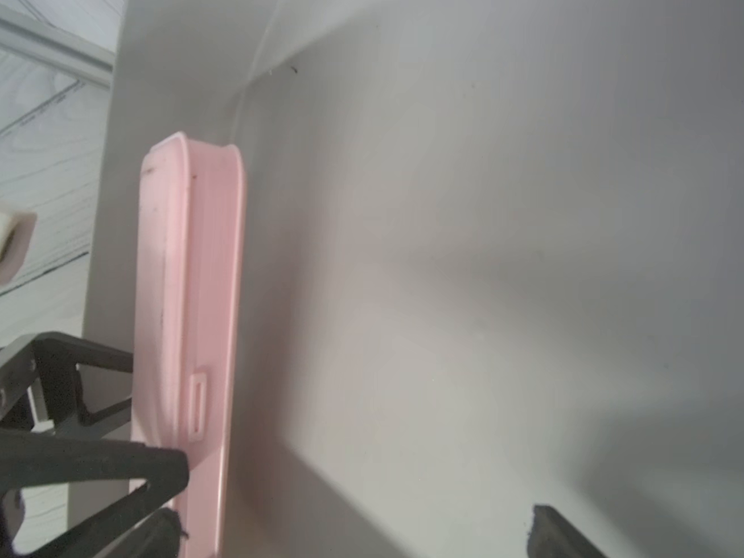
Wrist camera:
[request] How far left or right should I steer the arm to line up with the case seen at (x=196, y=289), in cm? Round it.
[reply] It's 6cm left.
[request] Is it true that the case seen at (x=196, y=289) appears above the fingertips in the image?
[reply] Yes.
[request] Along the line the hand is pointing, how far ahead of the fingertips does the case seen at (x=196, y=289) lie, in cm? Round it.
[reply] Roughly 6cm.
